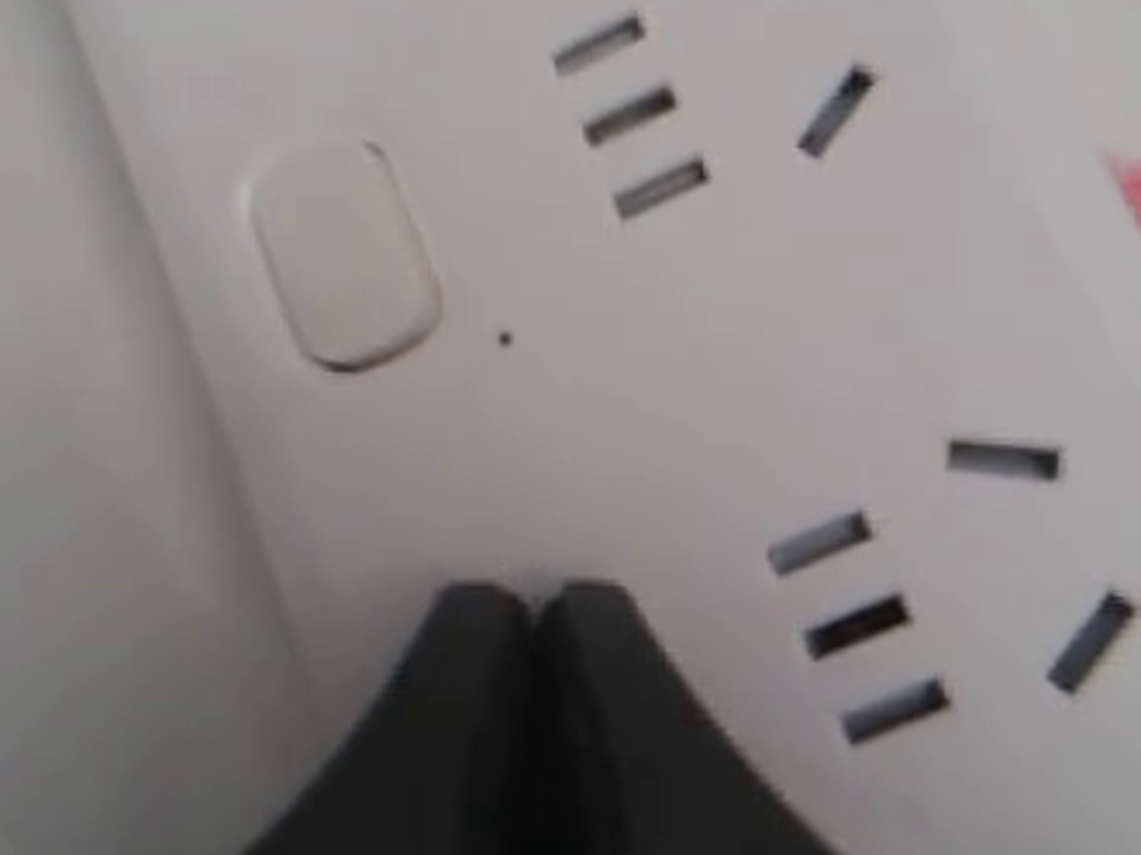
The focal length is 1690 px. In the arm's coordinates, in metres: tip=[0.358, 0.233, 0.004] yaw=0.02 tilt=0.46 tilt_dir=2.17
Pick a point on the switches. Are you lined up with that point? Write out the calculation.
Switches: pixel (349, 253)
Going straight down, the gripper lands at: (590, 747)
Offset right in the image: about -0.017 m
Offset up in the image: about 0.039 m
Image right, in the arm's axes = (cos(yaw), sin(yaw)) = (cos(0.02), sin(0.02)) = (1.000, 0.020)
Image up, in the arm's axes = (-sin(yaw), cos(yaw)) = (-0.020, 1.000)
Move = offset right * image right + offset up * image up = -0.017 * (1.000, 0.020) + 0.039 * (-0.020, 1.000) = (-0.018, 0.039) m
Target = tip + move = (0.358, 0.233) + (-0.018, 0.039) = (0.340, 0.272) m
Distance to move = sqrt((-0.018)^2 + 0.039^2) = 0.043 m
Lined up (within 0.02 m)? 0.043 >= 0.02, so no
